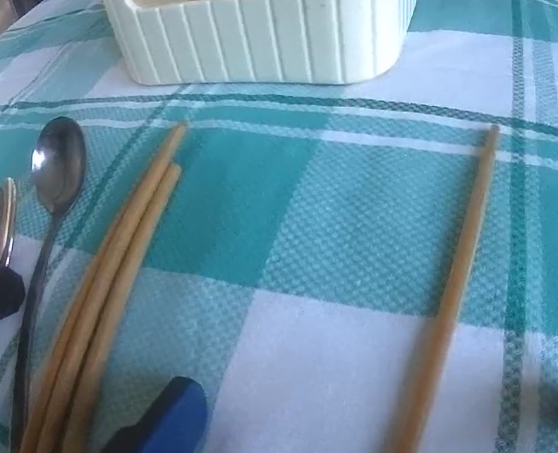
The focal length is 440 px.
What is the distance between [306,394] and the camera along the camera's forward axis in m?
0.111

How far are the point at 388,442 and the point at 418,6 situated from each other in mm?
249

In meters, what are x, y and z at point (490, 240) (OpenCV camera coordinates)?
(0.068, 0.004, 0.128)

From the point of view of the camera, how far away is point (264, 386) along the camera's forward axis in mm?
115

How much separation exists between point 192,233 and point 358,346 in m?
0.073

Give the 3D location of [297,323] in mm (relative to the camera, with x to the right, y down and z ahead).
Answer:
(5, 28, 125)

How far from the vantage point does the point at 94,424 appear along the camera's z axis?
4.63 inches

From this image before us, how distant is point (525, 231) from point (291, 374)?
8.8 cm

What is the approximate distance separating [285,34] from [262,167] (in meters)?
0.065

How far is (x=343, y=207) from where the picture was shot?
14.9 cm

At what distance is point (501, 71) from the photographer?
18.3 centimetres

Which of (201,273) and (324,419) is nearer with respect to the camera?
(324,419)

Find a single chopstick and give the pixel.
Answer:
[439, 328]

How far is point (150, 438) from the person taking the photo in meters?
0.083

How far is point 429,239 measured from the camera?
0.437 ft

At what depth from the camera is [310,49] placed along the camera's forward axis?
0.185 meters

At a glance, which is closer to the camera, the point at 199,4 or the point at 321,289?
the point at 321,289

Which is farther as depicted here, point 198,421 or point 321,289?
point 321,289
